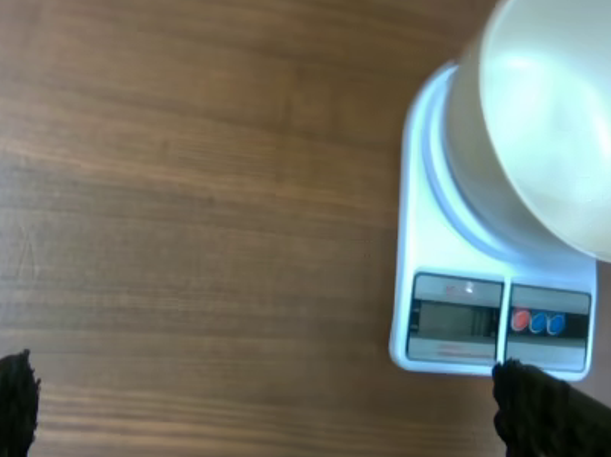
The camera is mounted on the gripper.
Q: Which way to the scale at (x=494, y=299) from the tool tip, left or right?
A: Right
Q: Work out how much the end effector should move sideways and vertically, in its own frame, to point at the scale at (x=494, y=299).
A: Right: 14.4 cm, down: 12.4 cm
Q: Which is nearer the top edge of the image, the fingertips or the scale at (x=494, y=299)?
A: The scale at (x=494, y=299)
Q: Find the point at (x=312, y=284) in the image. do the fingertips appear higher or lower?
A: Lower
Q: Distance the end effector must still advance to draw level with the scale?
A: Approximately 19.5 cm
